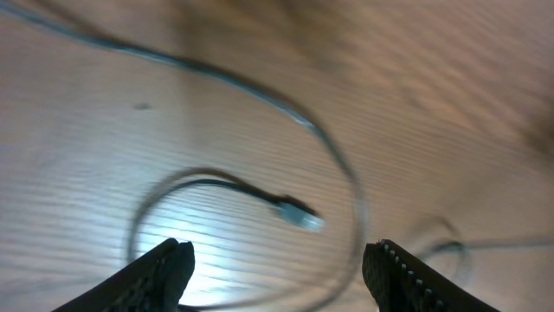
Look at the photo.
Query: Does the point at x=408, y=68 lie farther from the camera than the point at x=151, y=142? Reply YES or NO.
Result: YES
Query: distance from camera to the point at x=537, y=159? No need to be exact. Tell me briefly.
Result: Looks like 30 cm.
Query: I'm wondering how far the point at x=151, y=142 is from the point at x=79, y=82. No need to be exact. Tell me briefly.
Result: I get 5 cm.
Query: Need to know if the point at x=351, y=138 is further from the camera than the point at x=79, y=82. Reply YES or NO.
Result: YES
